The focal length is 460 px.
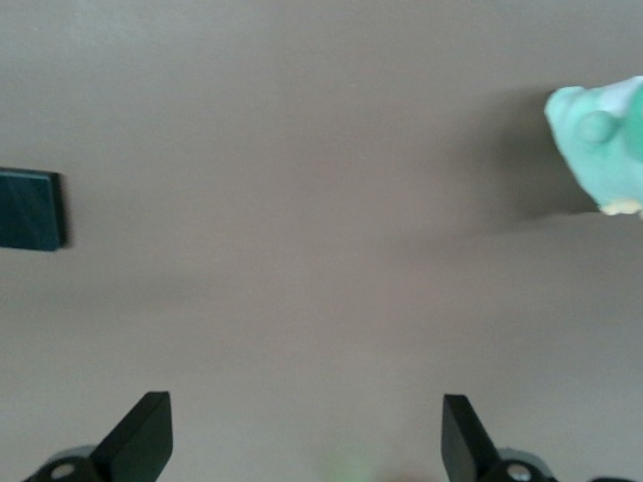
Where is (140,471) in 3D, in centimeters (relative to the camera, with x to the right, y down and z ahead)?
(-5.0, 6.4, 13.0)

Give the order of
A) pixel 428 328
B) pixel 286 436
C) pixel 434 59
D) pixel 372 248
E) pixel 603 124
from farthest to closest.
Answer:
1. pixel 286 436
2. pixel 428 328
3. pixel 372 248
4. pixel 434 59
5. pixel 603 124

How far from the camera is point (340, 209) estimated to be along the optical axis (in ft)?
1.579

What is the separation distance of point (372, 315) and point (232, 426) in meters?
0.240

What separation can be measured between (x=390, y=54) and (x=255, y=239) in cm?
23.0

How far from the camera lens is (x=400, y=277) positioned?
506 mm

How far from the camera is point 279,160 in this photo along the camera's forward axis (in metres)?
0.466

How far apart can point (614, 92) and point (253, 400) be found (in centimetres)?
50.0

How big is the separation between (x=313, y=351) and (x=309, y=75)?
307 mm

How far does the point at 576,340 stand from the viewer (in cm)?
52.4

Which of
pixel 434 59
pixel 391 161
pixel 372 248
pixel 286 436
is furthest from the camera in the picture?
pixel 286 436

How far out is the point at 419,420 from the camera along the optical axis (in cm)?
57.8

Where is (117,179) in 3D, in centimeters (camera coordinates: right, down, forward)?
(-20.9, -6.3, 48.2)

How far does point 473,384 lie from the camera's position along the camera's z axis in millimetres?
554

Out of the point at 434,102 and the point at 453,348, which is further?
the point at 453,348

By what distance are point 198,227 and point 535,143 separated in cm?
35.5

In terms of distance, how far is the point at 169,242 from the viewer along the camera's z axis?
50.5 centimetres

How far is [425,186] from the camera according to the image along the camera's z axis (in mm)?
467

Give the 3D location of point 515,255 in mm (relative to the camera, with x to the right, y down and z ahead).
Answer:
(210, 16, 489)

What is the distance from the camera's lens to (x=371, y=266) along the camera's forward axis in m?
0.503

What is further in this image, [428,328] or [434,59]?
[428,328]

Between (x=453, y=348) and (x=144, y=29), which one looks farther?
(x=453, y=348)

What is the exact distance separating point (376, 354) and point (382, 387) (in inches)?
1.87
